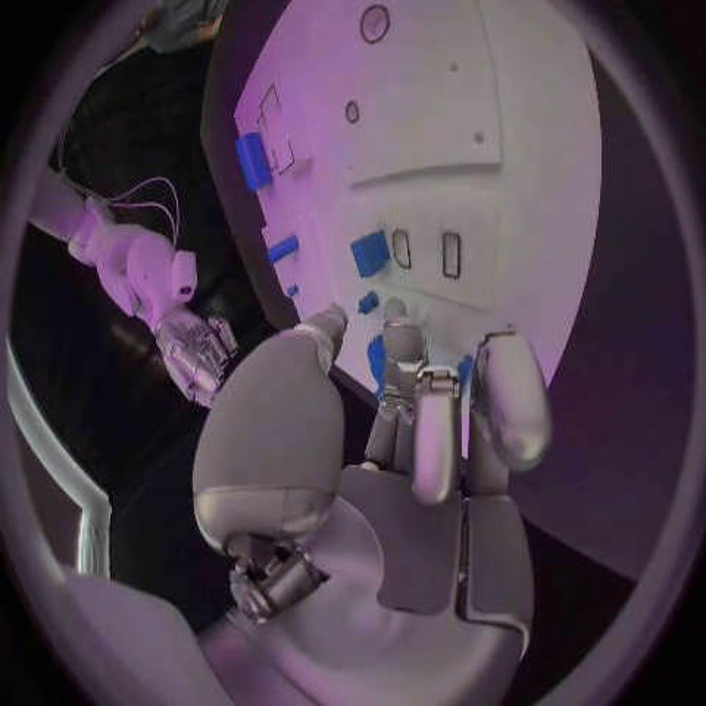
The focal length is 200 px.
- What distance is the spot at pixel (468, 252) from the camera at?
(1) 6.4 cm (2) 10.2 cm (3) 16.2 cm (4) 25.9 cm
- 2
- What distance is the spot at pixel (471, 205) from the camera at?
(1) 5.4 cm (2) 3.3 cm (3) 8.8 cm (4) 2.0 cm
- 3
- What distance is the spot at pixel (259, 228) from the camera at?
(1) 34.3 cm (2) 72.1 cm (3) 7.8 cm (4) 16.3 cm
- 1
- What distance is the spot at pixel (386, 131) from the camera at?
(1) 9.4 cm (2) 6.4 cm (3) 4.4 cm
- 1
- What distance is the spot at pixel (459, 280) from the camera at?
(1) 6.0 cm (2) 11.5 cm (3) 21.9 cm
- 2
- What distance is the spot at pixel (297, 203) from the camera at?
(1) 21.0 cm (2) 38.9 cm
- 1
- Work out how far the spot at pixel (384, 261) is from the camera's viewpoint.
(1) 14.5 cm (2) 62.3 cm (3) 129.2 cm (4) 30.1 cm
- 1
